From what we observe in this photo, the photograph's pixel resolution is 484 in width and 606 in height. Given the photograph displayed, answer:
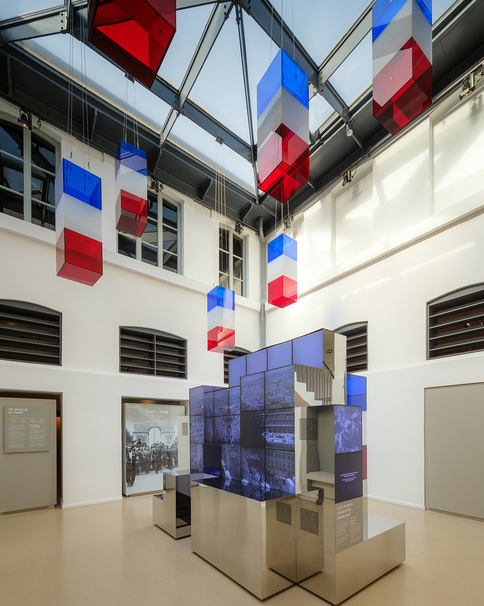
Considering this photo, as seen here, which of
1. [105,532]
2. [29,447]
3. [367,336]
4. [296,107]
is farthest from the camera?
[367,336]

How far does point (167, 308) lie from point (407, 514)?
7820 millimetres

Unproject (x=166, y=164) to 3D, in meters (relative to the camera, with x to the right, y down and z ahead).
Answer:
(-2.30, -4.24, 11.59)

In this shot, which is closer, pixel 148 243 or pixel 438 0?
pixel 438 0

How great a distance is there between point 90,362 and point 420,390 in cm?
776

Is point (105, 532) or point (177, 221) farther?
point (177, 221)

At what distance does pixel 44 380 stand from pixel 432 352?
8690 mm

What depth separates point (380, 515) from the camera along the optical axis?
7.49 meters

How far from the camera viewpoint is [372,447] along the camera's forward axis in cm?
919

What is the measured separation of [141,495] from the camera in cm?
963

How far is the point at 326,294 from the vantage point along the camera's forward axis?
11.5 metres

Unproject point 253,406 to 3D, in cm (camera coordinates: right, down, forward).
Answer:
(16, 146, 531)

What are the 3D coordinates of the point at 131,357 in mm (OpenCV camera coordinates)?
(-2981, 1464, 10197)

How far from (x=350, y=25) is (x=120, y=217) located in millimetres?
6070

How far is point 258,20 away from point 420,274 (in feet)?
20.8

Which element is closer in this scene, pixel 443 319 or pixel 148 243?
pixel 443 319

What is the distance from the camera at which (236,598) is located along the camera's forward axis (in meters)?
4.09

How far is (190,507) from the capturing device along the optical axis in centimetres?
620

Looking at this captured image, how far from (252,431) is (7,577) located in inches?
140

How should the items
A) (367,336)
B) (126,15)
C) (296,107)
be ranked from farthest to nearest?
(367,336) > (296,107) > (126,15)

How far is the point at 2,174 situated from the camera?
8739 mm

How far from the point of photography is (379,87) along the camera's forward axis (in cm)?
416

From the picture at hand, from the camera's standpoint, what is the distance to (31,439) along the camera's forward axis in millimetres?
8171
